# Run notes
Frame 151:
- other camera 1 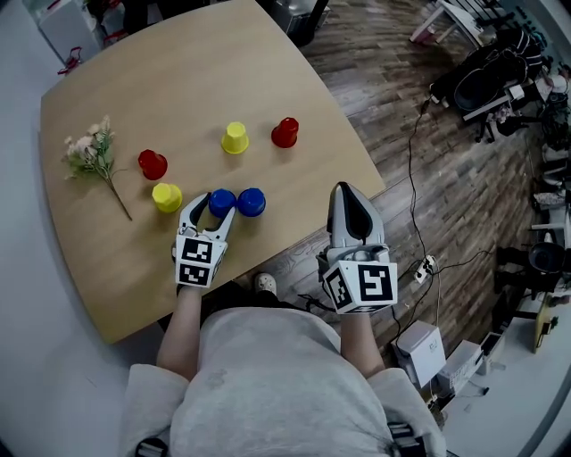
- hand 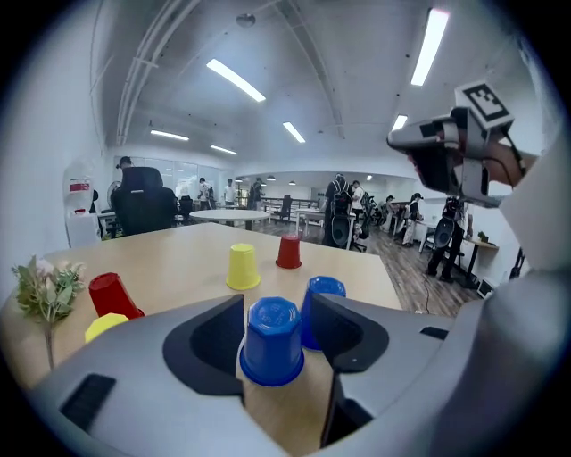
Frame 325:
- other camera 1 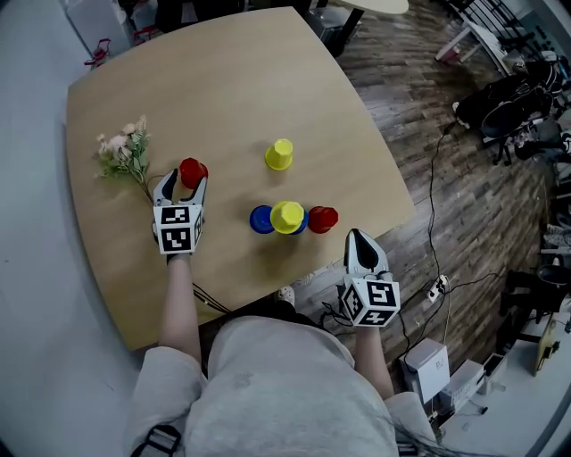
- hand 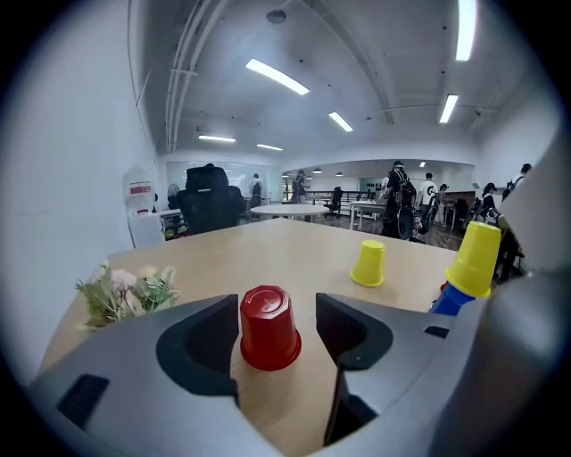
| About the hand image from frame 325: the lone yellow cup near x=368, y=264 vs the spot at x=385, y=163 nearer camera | The lone yellow cup near x=368, y=264. |
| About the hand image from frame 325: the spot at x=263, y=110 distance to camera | 11ft. |
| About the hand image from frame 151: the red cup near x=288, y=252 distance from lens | 1ft. |
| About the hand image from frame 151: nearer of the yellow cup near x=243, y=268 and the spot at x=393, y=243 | The yellow cup near x=243, y=268. |
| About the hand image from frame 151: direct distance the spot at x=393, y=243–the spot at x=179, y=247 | 15ft. |
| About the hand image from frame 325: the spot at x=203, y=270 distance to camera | 1ft. |
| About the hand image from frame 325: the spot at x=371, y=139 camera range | 12ft. |
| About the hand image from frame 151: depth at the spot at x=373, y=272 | 1ft. |
